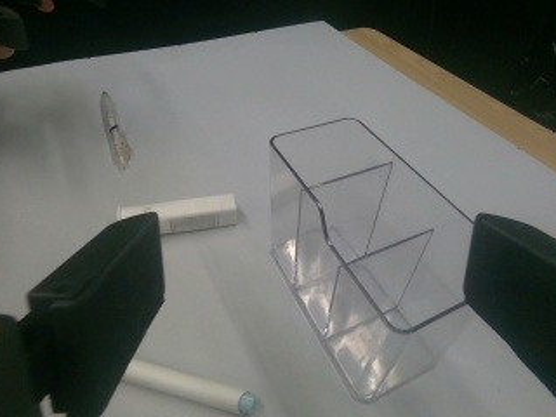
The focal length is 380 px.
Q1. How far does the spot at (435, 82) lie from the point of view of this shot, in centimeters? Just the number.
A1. 53.4

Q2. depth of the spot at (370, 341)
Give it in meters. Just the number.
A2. 0.175

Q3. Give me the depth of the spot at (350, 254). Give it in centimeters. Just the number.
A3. 27.9

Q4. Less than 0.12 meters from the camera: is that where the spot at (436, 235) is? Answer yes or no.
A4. no

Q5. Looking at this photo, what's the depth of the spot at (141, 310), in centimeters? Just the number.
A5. 8.1

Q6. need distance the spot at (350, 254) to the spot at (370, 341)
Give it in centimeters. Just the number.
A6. 10.8

